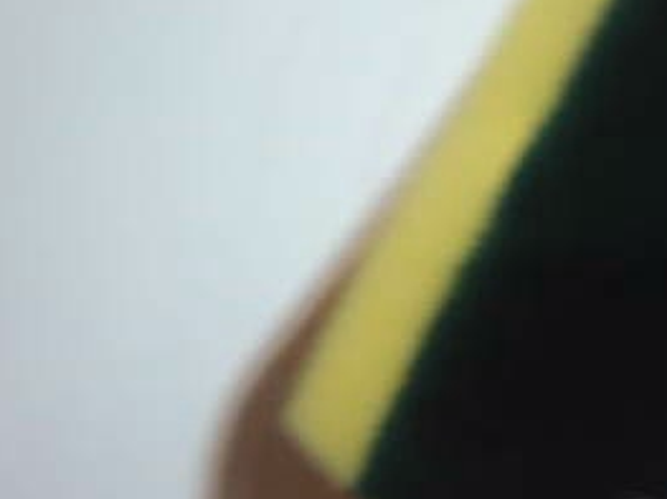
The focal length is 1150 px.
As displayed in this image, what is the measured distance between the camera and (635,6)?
0.566 ft

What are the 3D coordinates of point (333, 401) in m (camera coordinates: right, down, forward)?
(0.000, 0.025, 0.198)

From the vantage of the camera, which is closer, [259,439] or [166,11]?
[259,439]

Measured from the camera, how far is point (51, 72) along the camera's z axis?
0.316 m

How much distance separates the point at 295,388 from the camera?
8.32 inches

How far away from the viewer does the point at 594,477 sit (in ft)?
0.662

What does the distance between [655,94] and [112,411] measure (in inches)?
6.81

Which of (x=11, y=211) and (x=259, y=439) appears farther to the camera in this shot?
(x=11, y=211)

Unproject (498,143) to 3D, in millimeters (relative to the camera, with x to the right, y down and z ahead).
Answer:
(27, -17, 184)

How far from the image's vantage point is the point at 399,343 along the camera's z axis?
18.8 cm

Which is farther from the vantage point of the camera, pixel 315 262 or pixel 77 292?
pixel 77 292

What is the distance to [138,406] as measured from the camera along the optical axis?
0.295m

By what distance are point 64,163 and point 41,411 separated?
6.4 cm

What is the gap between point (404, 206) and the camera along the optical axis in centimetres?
20.0

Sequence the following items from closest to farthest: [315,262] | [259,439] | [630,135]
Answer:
[630,135], [259,439], [315,262]

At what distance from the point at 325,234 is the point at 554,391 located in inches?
3.79

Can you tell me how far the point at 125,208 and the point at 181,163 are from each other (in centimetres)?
2.0

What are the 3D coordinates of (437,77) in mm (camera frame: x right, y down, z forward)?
(24, -40, 264)

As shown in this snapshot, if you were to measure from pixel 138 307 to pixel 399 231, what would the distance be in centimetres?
11.7

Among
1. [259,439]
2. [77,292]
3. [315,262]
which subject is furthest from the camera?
[77,292]

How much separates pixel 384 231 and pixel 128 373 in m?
0.114

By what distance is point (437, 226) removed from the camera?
0.621 ft

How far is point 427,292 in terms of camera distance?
7.32 inches
